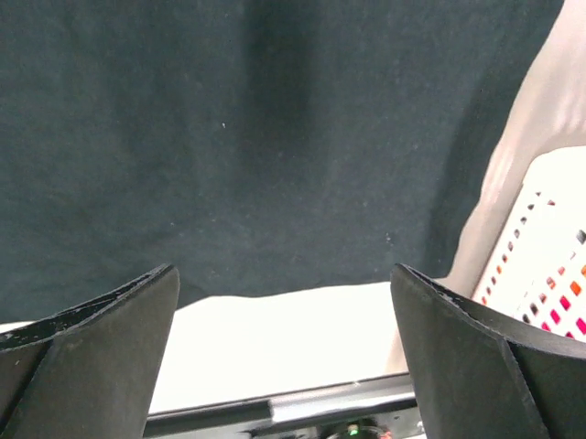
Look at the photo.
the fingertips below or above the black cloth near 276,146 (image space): Below.
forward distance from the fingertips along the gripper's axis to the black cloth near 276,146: 64 mm.
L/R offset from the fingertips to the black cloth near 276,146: 5 mm to the left.
